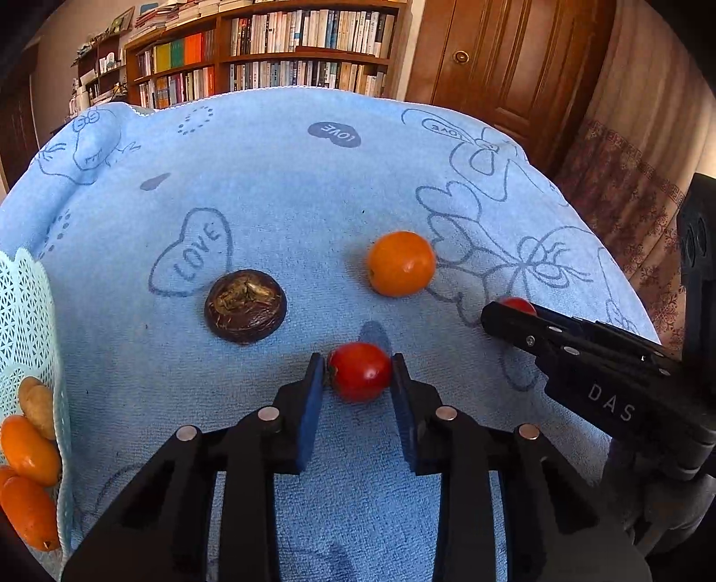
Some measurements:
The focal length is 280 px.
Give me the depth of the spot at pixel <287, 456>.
65 mm

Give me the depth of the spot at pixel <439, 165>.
280 mm

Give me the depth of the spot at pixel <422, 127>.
367 mm

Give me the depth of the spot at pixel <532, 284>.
189 mm

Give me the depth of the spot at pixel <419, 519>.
88 mm

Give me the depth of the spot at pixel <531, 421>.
121 mm

